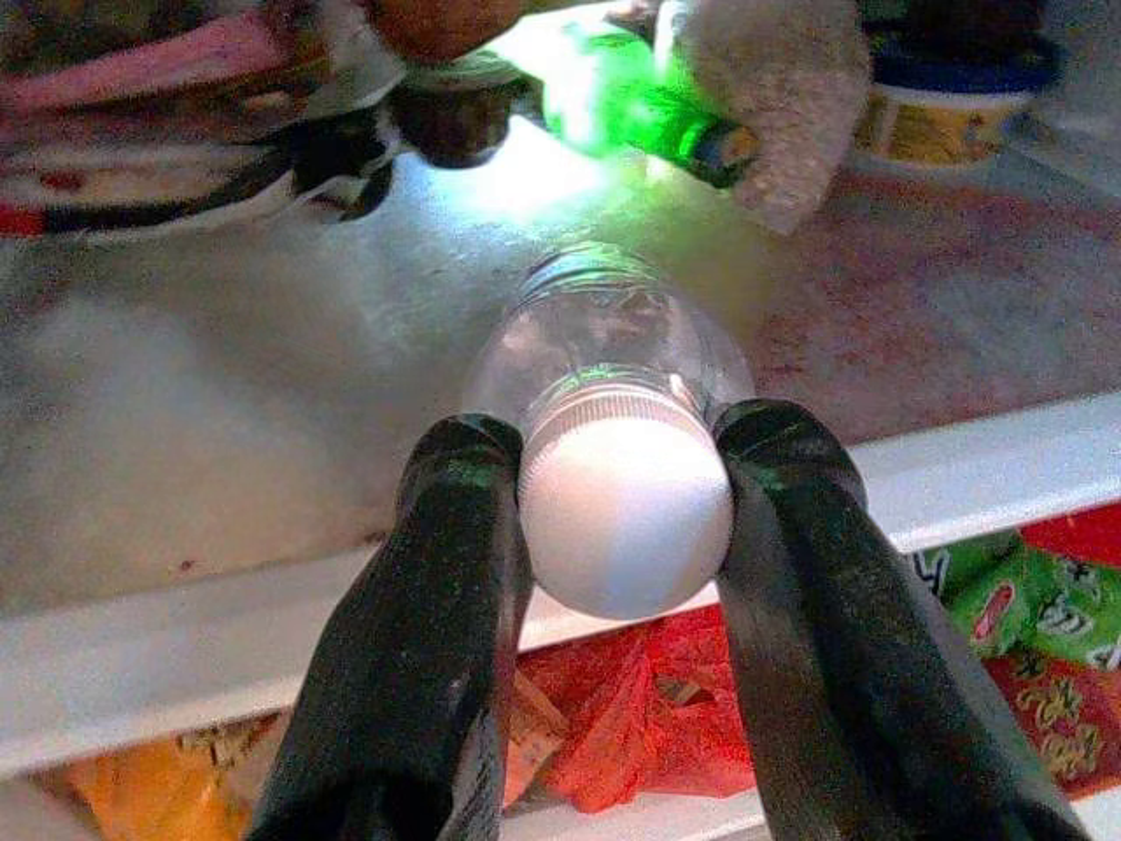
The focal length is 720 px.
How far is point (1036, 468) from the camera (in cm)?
20.8
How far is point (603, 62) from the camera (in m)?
0.377
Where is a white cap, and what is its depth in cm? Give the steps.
Location: (624, 494)
Edge pixels: (625, 386), (625, 617)
Size in pixels = 617 − 386 = 231 px
True size ≈ 2.9 cm
Distance from the camera = focal length × true size ÷ size in pixels = 720 × 2.9 ÷ 231 = 9.0 cm
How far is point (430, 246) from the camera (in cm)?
32.6
